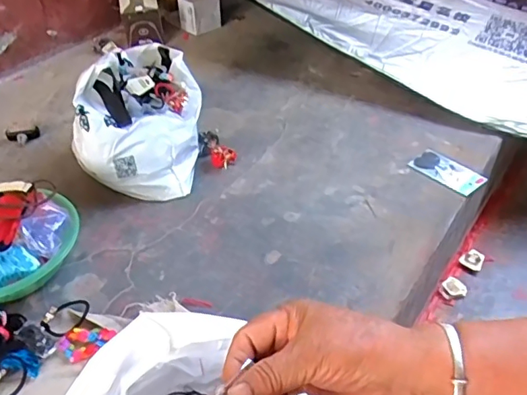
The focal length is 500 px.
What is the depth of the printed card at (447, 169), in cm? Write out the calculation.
Endpoints: (416, 156), (478, 189)
Actual span ≈ 13.8 cm
Apparent span = √((478 - 416)² + (189 - 156)²) = 70 px
Depth = focal length · actual span / apparent span = 500 · 13.8 / 70 = 98.6 cm
